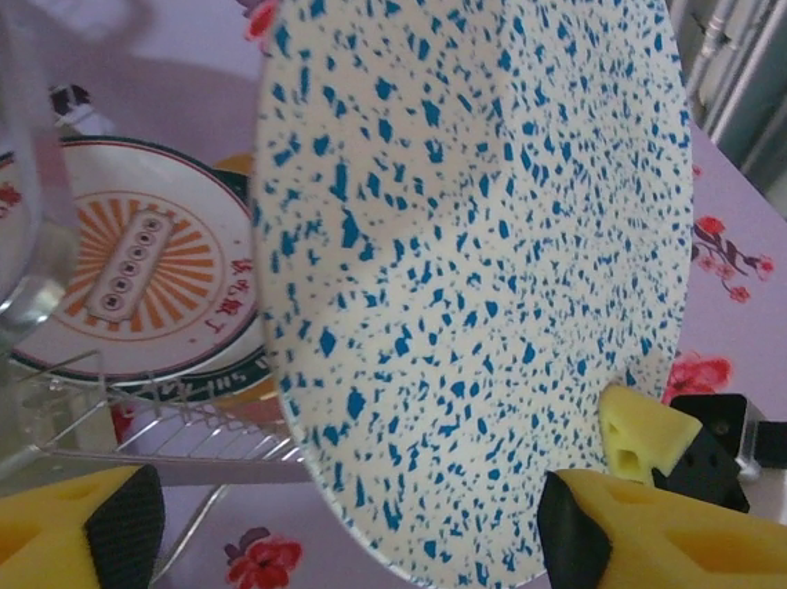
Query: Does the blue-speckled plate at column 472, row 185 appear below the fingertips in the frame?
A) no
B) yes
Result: A) no
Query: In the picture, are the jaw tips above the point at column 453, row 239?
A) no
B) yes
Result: A) no
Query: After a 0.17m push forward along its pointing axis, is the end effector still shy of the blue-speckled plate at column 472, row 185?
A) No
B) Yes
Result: A) No
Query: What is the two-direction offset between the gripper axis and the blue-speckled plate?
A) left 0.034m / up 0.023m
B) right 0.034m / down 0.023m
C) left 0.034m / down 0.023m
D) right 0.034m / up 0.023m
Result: D) right 0.034m / up 0.023m
